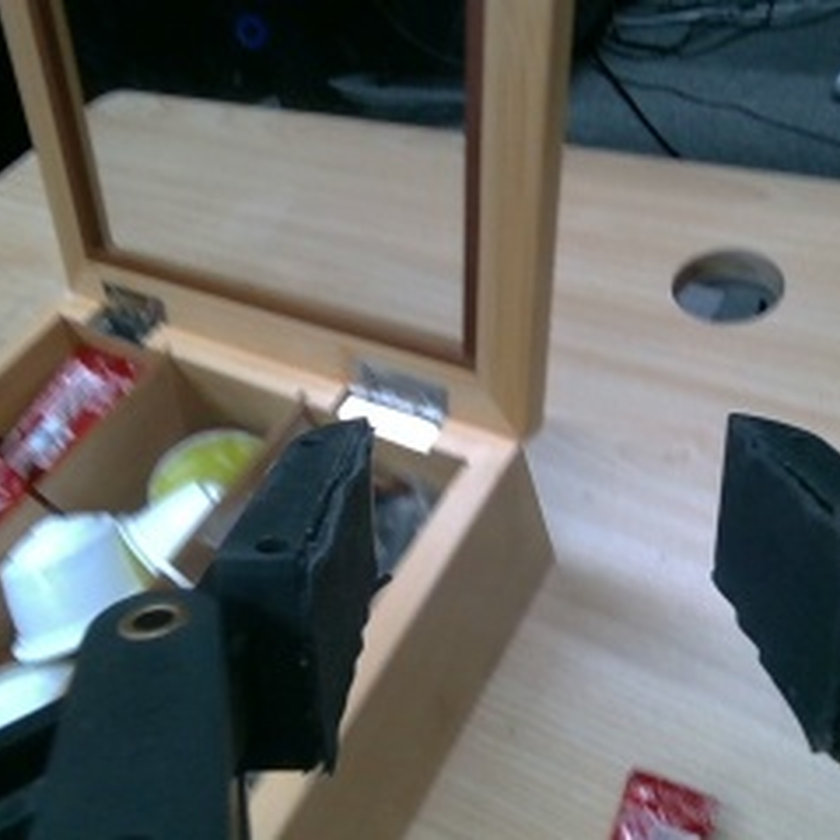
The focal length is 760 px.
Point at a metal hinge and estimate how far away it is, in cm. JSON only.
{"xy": [390, 397], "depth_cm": 24.8}
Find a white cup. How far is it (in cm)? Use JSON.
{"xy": [68, 572], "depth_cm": 23.7}
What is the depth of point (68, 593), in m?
0.24
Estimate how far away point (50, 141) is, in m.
0.29
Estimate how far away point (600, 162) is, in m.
0.43
